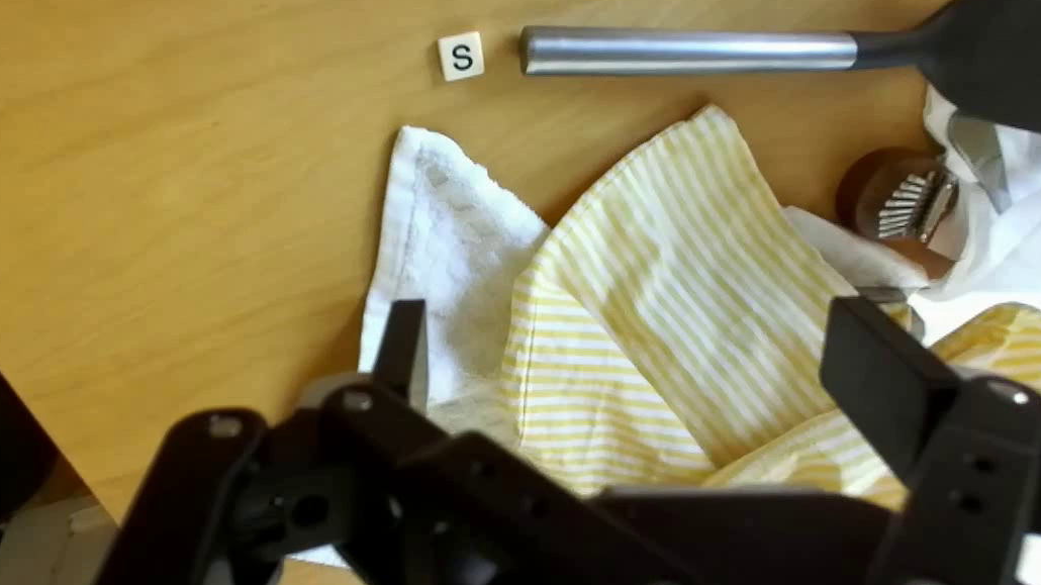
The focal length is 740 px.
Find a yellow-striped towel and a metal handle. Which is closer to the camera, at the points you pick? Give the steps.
Yellow-striped towel: pixel (676, 289), depth ≈ 38.6 cm
Metal handle: pixel (564, 52), depth ≈ 31.8 cm
Compare the depths: 31.8 < 38.6
Answer: metal handle
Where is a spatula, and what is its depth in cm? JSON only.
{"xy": [1023, 49], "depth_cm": 37.7}
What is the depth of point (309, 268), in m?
0.360
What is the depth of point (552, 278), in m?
0.370
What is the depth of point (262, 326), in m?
0.369
